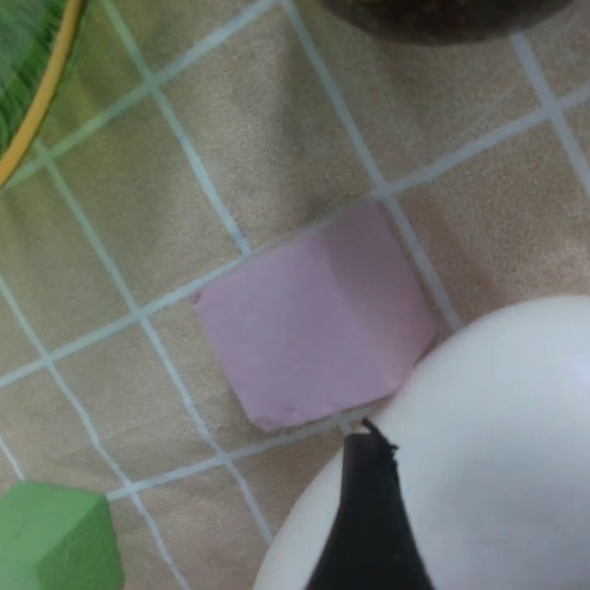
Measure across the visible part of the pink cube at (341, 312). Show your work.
Real size: about 4.9 cm
Endpoints: (224, 374), (417, 274)
Size in the image = sqrt((417 - 224)^2 + (374 - 274)^2) = 217 px
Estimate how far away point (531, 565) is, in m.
0.12
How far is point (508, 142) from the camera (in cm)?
15.1
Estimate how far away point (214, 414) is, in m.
0.21
